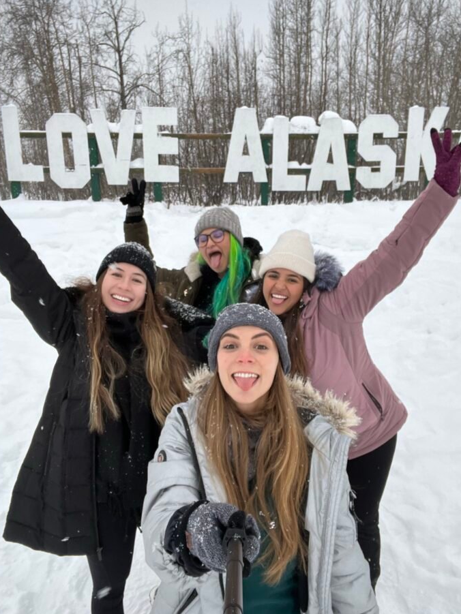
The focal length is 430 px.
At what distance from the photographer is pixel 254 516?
1.54 m

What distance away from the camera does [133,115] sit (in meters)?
9.75

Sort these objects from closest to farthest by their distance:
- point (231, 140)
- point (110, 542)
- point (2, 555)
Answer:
point (110, 542) → point (2, 555) → point (231, 140)

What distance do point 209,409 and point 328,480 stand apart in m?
0.49

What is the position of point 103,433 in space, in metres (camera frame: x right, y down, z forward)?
(-0.56, 0.56, 1.92)

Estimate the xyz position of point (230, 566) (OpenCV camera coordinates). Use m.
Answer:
(0.00, 0.61, 1.03)

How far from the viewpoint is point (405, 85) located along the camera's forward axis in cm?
1887

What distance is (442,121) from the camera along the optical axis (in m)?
10.0

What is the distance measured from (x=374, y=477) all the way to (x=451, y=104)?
20.6 m

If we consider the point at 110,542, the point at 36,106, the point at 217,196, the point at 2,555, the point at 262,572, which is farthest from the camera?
the point at 36,106

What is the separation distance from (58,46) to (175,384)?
17811mm

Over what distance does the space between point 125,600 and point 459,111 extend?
849 inches

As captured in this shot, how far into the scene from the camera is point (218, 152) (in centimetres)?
1467

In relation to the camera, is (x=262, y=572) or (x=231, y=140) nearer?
(x=262, y=572)

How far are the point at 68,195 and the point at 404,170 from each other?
503 inches

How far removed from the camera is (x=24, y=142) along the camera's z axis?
21.6 m

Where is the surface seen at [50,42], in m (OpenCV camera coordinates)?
(-6.33, -9.30, 15.37)

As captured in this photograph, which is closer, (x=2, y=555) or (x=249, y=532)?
(x=249, y=532)

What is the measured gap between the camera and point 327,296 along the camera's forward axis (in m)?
2.15

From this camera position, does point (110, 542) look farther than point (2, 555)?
No

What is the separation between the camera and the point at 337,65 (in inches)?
732

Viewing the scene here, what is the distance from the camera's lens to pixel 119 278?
6.67 feet

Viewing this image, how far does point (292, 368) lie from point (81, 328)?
982 mm
